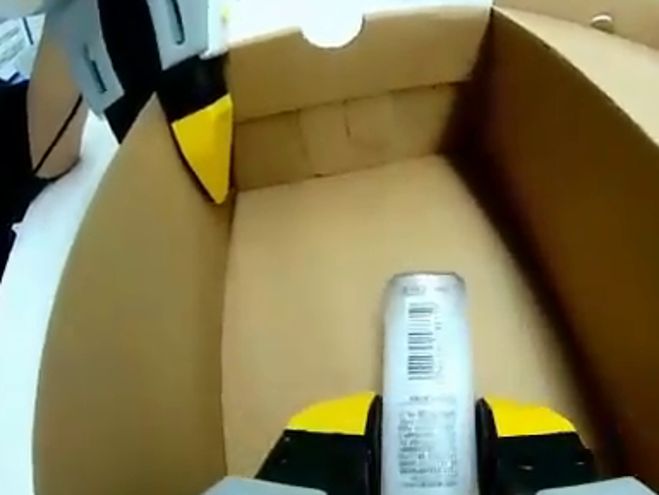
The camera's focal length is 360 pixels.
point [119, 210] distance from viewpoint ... 10.1 cm
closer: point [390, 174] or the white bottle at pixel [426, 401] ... the white bottle at pixel [426, 401]
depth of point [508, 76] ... 13.9 cm
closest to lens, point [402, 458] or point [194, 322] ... point [402, 458]
